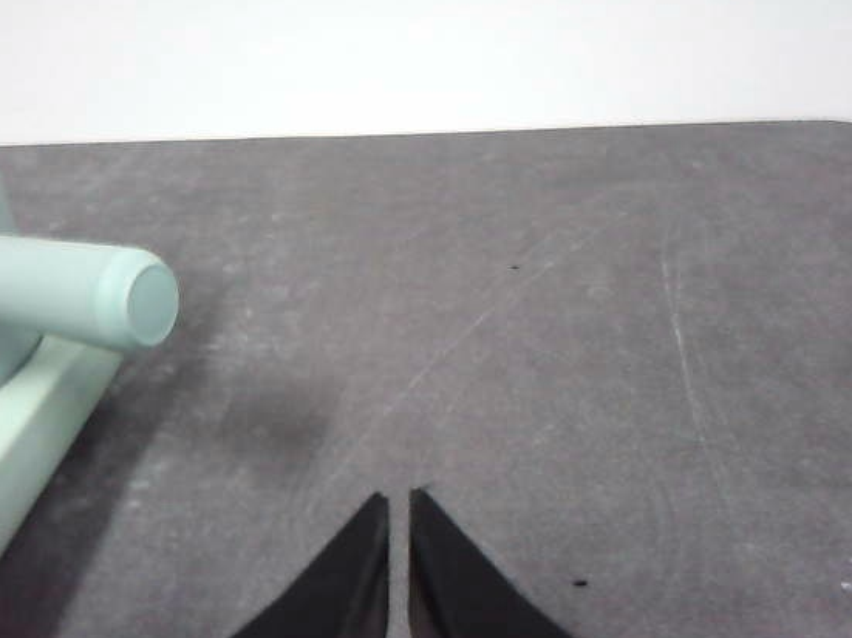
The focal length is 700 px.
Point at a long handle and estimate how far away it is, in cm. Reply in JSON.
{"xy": [99, 295], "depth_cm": 19.5}
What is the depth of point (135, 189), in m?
0.582
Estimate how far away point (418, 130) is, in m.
0.679
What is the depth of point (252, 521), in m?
0.276
